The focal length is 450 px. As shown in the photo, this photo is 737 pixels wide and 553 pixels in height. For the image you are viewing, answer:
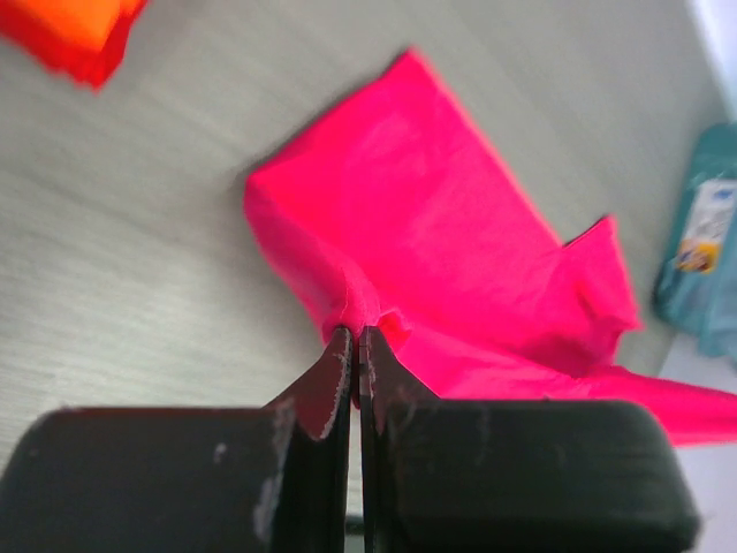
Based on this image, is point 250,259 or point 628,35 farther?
point 628,35

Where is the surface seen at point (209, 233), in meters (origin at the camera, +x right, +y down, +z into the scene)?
(-0.100, -0.029, 0.282)

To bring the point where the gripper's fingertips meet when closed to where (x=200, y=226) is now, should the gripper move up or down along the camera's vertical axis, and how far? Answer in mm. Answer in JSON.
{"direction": "up", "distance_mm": 51}

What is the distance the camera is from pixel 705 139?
639 mm

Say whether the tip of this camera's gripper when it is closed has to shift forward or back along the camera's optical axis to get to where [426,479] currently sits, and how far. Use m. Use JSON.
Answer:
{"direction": "back", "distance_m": 0.114}

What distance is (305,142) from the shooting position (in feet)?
0.990

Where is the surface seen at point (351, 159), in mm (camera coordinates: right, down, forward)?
(-13, -85, 323)

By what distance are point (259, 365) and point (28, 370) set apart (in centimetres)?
13.4

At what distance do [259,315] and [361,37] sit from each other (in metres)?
0.205

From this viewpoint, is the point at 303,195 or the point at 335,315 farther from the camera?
the point at 303,195

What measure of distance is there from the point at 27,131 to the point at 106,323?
0.351ft

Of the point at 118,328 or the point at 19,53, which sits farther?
the point at 118,328

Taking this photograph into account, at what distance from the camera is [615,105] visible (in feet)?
1.659

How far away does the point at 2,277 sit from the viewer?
0.747 feet

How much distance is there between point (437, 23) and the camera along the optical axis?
344 mm

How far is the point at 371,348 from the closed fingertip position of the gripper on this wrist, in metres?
0.029

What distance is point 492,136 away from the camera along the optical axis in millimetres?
405

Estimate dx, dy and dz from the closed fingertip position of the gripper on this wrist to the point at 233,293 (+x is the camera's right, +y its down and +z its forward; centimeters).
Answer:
(-8.7, -0.9, 15.0)

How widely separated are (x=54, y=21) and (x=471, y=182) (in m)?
0.316

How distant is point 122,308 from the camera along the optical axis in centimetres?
26.3

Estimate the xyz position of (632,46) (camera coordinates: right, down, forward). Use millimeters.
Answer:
(294, -260, 500)

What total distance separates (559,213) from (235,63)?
0.365m

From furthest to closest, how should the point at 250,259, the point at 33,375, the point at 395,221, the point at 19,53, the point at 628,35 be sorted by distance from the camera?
the point at 628,35, the point at 395,221, the point at 250,259, the point at 33,375, the point at 19,53

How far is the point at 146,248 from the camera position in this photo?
263 millimetres

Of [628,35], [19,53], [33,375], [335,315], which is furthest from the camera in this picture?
[628,35]

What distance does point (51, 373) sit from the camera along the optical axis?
0.249 meters
